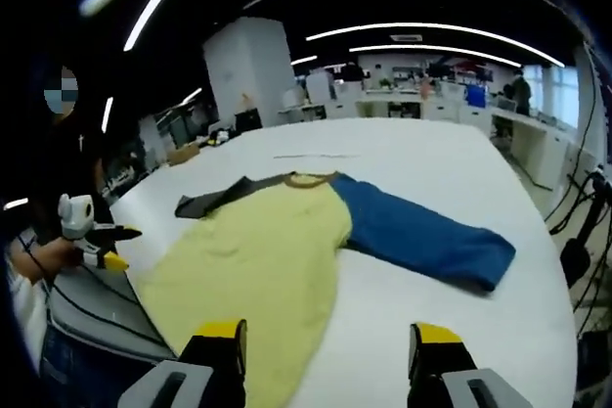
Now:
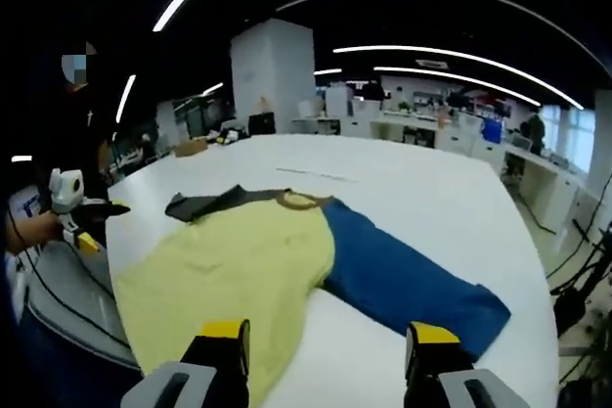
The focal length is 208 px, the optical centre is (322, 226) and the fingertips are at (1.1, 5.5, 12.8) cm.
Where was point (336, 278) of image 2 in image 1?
[357, 238]
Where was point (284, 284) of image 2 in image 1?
[308, 252]
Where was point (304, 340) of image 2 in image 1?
[340, 296]
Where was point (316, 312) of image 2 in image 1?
[345, 269]
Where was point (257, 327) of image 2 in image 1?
[290, 294]
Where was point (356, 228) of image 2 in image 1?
[365, 195]
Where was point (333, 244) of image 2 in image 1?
[348, 211]
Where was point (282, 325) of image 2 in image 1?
[316, 285]
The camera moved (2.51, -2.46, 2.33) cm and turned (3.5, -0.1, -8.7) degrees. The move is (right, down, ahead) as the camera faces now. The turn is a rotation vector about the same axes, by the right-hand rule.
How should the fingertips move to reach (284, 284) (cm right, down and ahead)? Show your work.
In image 1: (308, 252)
Lens distortion: too large to triangulate
Depth by eye ≈ 23.7 cm
Right of the camera ≈ -4.6 cm
Down from the camera ≈ 6.9 cm
From the fingertips = (right, down, depth) − fingertips = (-4.6, 6.9, 23.7) − (1.1, 5.5, 12.8) = (-5.7, 1.4, 10.9) cm
If I closed now, would that point be between the fingertips? no
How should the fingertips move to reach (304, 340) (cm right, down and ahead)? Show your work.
In image 1: (340, 296)
Lens distortion: too large to triangulate
Depth by eye ≈ 18.0 cm
Right of the camera ≈ -1.8 cm
Down from the camera ≈ 11.2 cm
From the fingertips = (right, down, depth) − fingertips = (-1.8, 11.2, 18.0) − (1.1, 5.5, 12.8) = (-2.9, 5.7, 5.2) cm
If I closed now, would that point be between the fingertips? no
